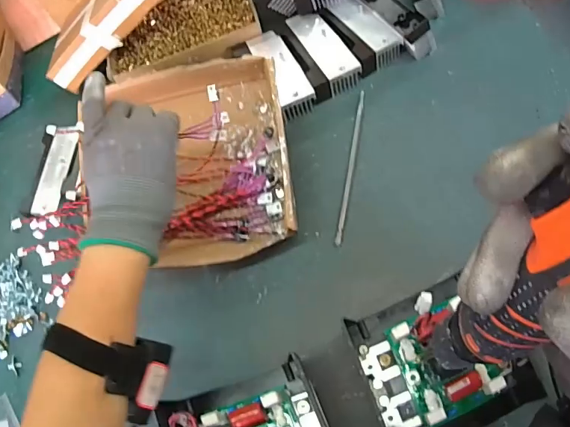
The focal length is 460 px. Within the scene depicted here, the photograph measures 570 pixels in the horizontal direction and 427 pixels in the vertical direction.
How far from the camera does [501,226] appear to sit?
0.506 ft

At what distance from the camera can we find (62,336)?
0.923 feet

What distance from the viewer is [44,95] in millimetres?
649

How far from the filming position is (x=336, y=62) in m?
0.519

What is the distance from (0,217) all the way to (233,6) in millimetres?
455

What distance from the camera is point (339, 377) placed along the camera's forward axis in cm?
40.5

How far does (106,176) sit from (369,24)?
0.375 metres

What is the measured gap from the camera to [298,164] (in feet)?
1.664

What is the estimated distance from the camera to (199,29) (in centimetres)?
57.8

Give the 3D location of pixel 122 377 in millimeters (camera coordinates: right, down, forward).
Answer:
(-109, 115, 289)

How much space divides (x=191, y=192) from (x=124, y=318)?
206 mm

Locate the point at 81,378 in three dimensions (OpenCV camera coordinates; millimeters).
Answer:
(-124, 107, 256)

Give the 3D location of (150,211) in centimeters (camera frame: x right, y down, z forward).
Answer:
(-10.0, -0.1, 33.3)

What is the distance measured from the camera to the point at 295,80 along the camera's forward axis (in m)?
0.511

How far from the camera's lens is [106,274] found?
11.78 inches
